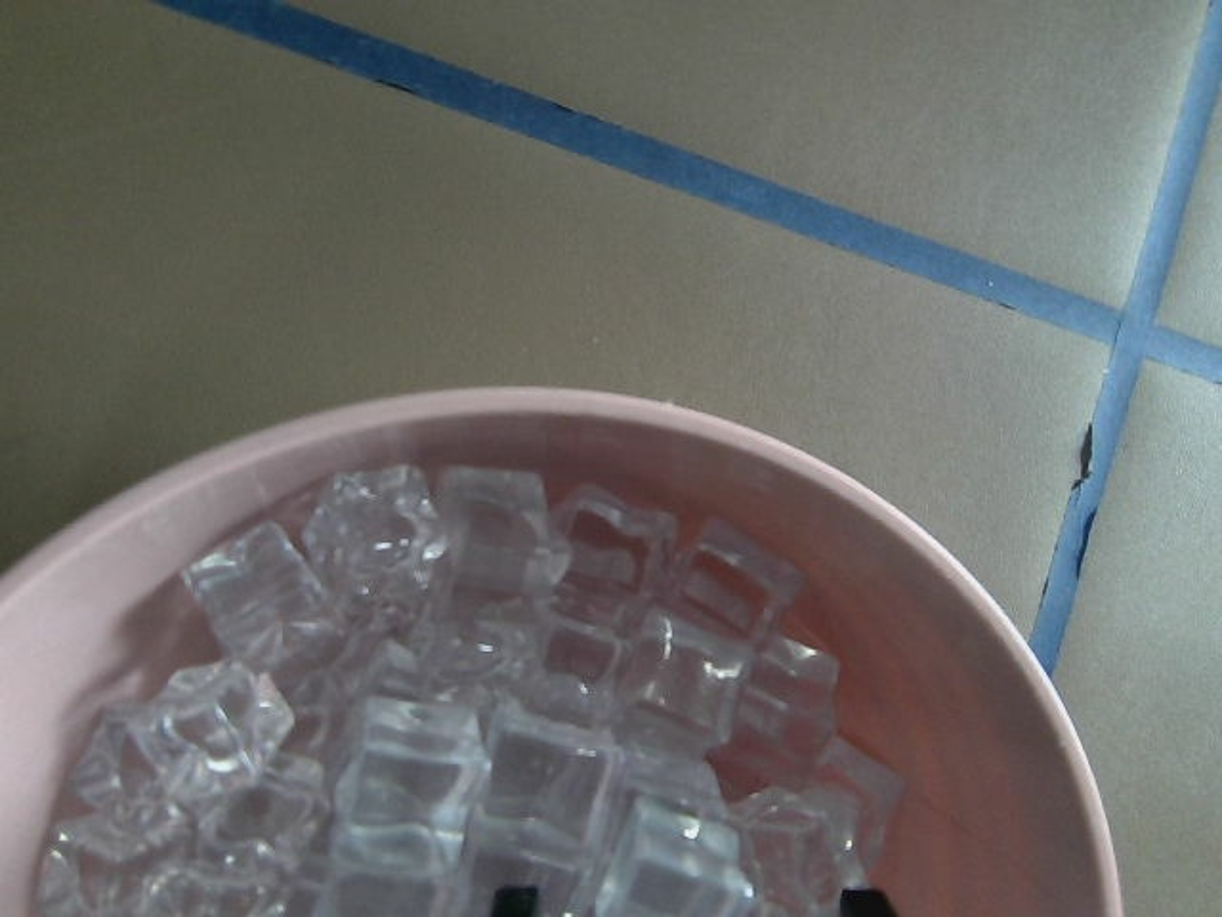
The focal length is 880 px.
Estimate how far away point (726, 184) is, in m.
0.228
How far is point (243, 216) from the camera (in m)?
0.207
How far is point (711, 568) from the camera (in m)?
0.181
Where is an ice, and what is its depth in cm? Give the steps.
Location: (273, 619)
Endpoints: (230, 544), (303, 669)
Size in the image = √((303 − 230)² + (669 − 544)²) = 145 px
Real size ≈ 2.7 cm
Depth = focal length × real size ÷ size in the image = 880 × 2.7 ÷ 145 = 16.4 cm
